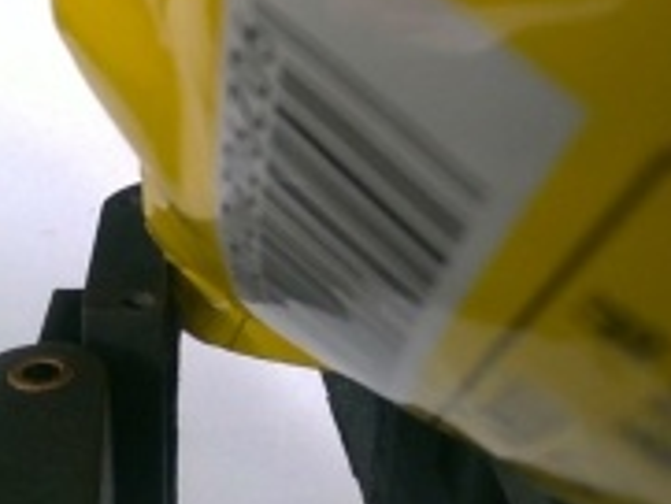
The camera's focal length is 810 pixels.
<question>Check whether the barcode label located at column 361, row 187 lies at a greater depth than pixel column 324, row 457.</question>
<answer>no</answer>
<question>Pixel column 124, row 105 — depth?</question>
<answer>7.5 cm</answer>
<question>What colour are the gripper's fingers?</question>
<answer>Black</answer>
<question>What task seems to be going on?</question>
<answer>The robot seems to be picking up or moving a packaged item.</answer>
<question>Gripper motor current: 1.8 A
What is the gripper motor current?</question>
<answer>1.8 A</answer>
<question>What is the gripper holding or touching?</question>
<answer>It seems to be holding a shiny yellow package with a barcode.</answer>
